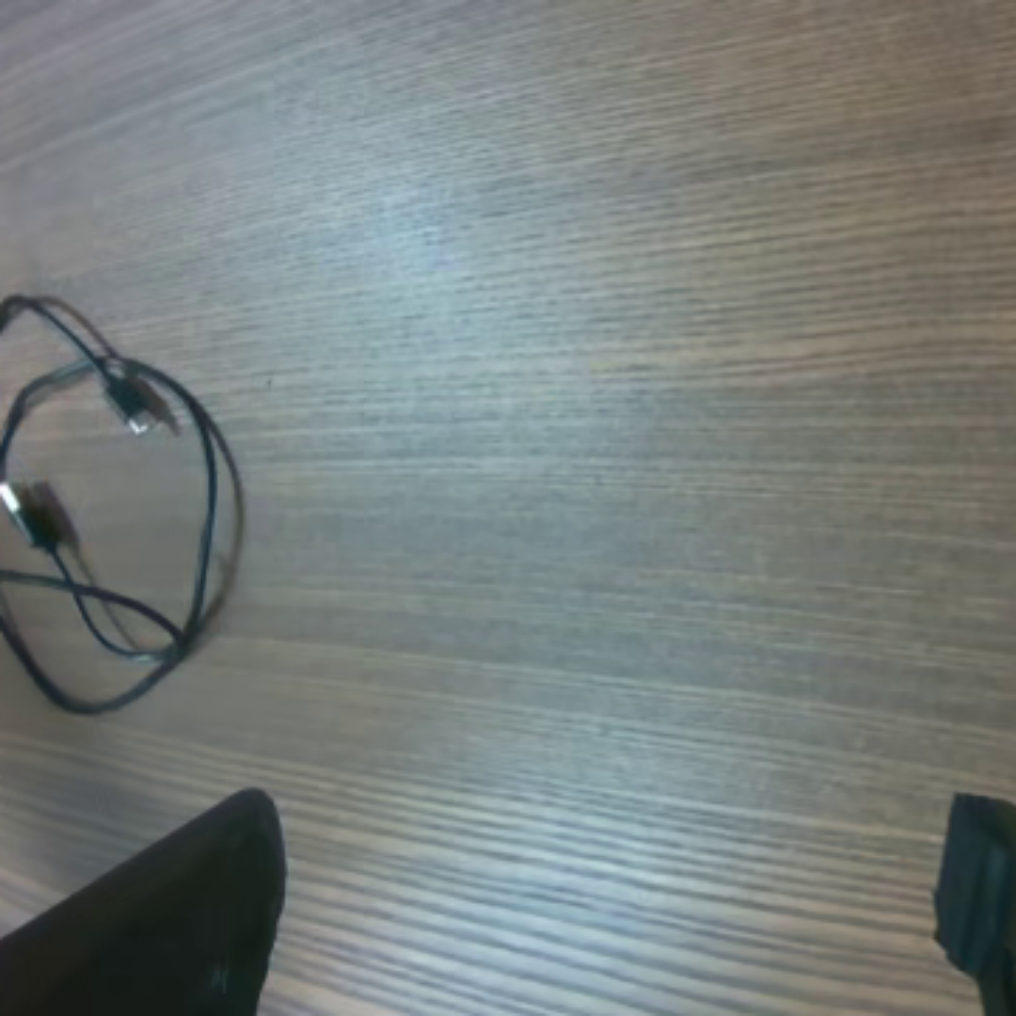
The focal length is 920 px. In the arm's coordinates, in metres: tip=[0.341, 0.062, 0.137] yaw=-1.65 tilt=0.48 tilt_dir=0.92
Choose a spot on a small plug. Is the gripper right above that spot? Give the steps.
Small plug: at (29, 498)
Where the gripper would land: (872, 550)
Error right in the picture ≈ -0.344 m
Error up in the picture ≈ -0.013 m, ignoring height (the point only appears above the landing spot because of the viewpoint)
Picture right, in the arm's axes = (cos(yaw), sin(yaw)) = (cos(-1.65), sin(-1.65)) = (-0.079, -0.997)
Picture up, in the arm's axes = (-sin(yaw), cos(yaw)) = (0.997, -0.079)
Move = error right * picture right + error up * picture up = -0.344 * (-0.079, -0.997) + (-0.013) * (0.997, -0.079) = (0.014, 0.344) m
Target = tip + move = (0.341, 0.062) + (0.014, 0.344) = (0.355, 0.406) m
Distance to move = sqrt(0.014^2 + 0.344^2) = 0.344 m
Lined up (within 0.02 m)? 0.344 >= 0.02, so no
